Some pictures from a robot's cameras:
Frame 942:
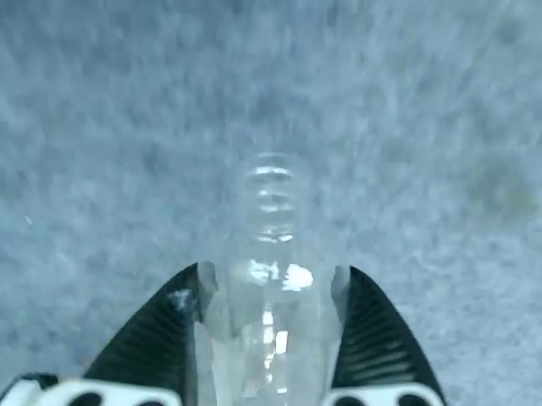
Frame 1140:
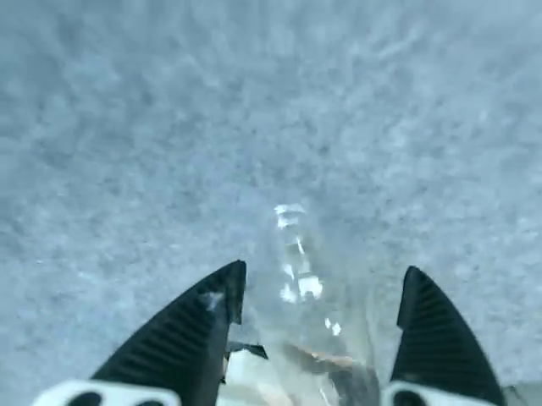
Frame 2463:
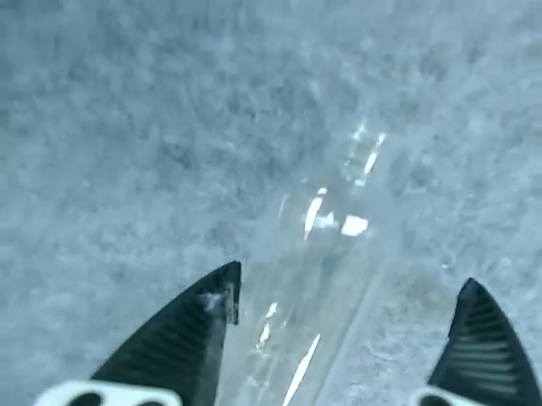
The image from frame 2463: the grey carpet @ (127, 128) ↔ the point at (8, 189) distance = 0.052 m.
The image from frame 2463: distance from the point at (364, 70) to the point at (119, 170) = 0.087 m.
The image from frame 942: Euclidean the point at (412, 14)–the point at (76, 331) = 0.184 m.
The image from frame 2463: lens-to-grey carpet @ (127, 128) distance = 0.125 m.
